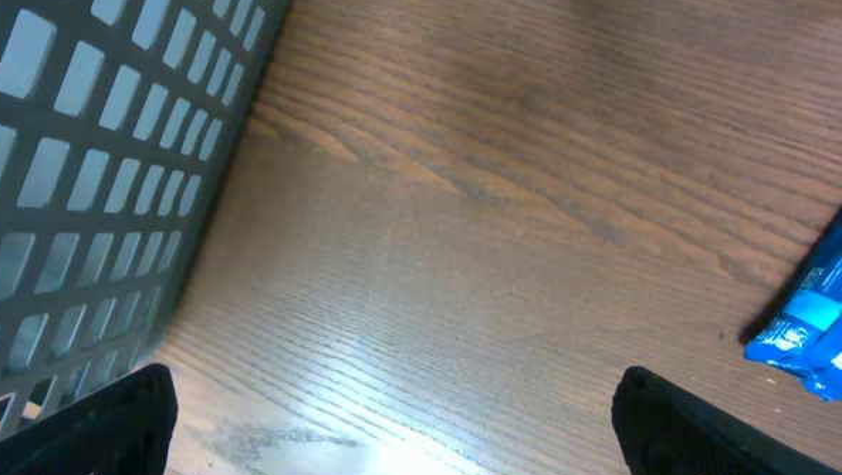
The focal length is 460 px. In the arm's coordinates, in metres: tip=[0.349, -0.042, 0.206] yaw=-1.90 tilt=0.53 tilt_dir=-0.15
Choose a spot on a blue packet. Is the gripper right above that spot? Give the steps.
Blue packet: at (795, 346)
Where the gripper would land: (421, 299)
Error right in the image ~ 0.218 m
Error up in the image ~ -0.021 m
Image right, in the arm's axes = (cos(yaw), sin(yaw)) = (cos(-1.90), sin(-1.90)) = (-0.323, -0.946)
Image up, in the arm's axes = (-sin(yaw), cos(yaw)) = (0.946, -0.323)
Move = error right * image right + error up * image up = 0.218 * (-0.323, -0.946) + (-0.021) * (0.946, -0.323) = (-0.090, -0.199) m
Target = tip + move = (0.349, -0.042) + (-0.090, -0.199) = (0.259, -0.241) m
Distance to move = sqrt((-0.090)**2 + (-0.199)**2) = 0.218 m
Lined up (within 0.02 m)? 0.218 >= 0.02, so no
